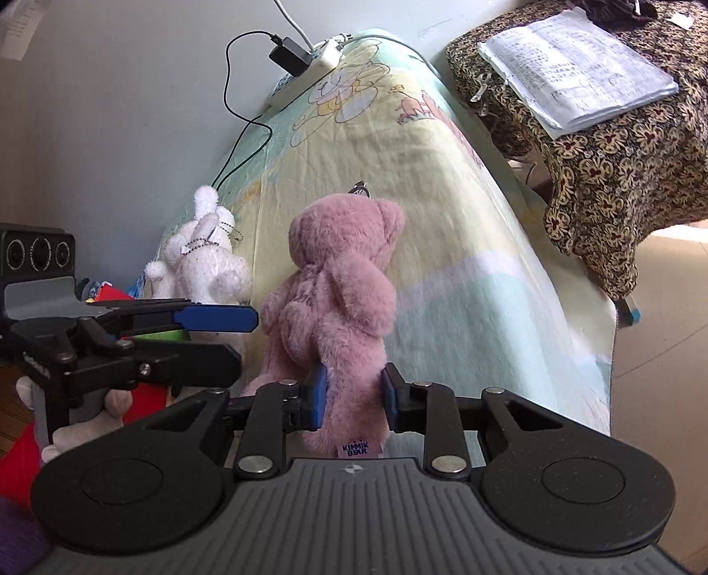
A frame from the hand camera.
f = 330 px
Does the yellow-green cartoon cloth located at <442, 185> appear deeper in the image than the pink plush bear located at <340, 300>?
yes
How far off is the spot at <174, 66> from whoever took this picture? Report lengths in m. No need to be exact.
0.51 m
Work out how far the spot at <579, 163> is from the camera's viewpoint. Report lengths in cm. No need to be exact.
27 cm
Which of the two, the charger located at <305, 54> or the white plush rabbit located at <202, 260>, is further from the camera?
the charger
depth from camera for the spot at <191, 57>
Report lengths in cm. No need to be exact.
50 cm
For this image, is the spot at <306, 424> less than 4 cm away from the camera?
no
